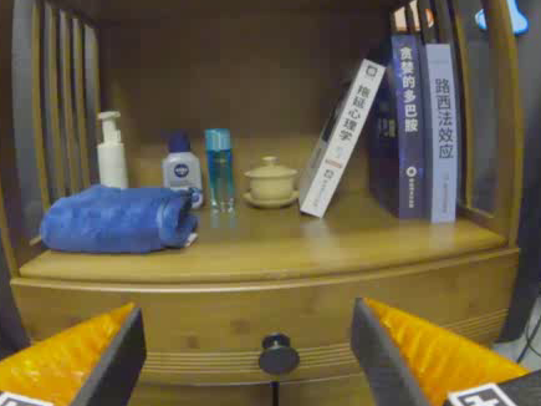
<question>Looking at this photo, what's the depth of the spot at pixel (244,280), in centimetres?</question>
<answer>38.5 cm.</answer>
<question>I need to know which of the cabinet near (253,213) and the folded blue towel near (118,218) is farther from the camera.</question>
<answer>It would be the cabinet.</answer>
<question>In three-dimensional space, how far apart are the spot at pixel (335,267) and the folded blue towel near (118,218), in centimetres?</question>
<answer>They're about 23.4 cm apart.</answer>
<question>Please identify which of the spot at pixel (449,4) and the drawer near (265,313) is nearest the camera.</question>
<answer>The drawer near (265,313) is closer.</answer>
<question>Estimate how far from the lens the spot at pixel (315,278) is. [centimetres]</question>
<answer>It's 39.0 cm away.</answer>
